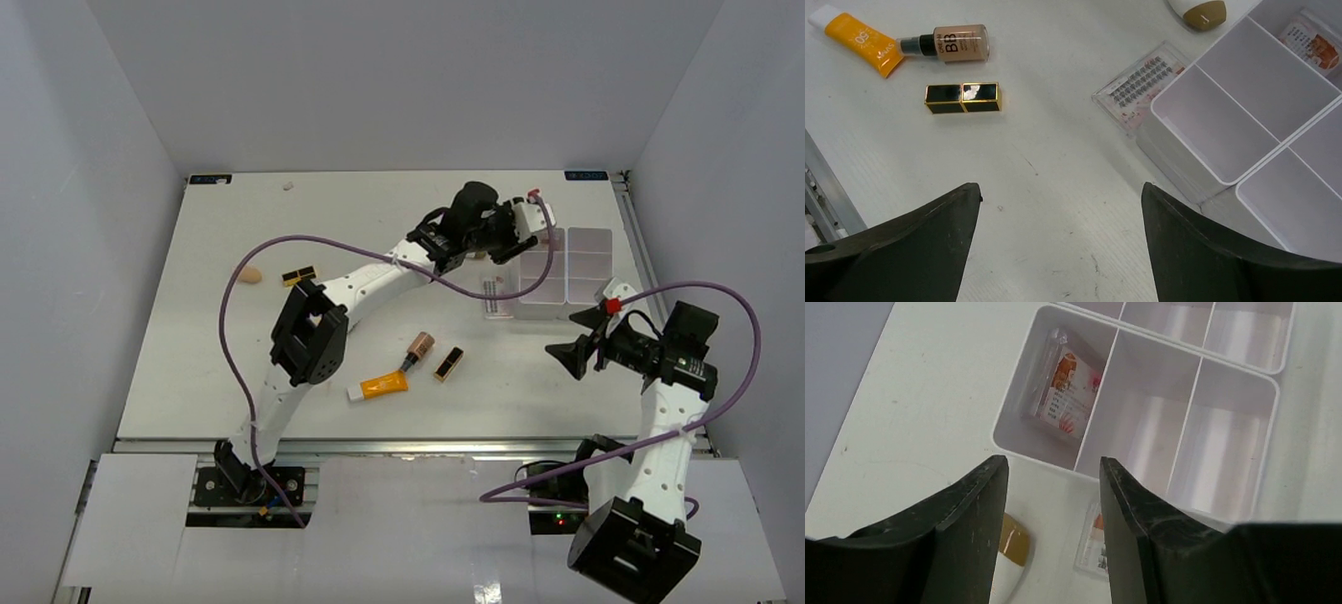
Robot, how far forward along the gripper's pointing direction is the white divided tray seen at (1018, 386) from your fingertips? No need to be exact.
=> 3 in
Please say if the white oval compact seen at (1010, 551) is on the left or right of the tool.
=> left
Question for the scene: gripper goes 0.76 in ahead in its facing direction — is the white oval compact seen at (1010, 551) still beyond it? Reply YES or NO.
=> YES
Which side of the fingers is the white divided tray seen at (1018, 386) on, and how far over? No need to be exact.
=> left by 1 in
